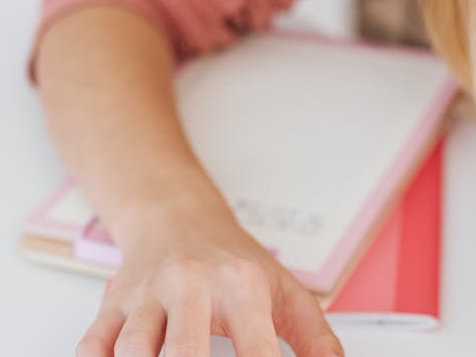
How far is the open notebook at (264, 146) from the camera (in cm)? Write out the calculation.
Edges: (24, 244), (454, 86)
True span ≈ 29.1 cm
Apparent span = √((454 - 24)² + (244 - 86)²) = 458 px
Focal length ≈ 1110 px
Depth = focal length · true span / apparent span = 1110 · 29.1 / 458 = 70.5 cm
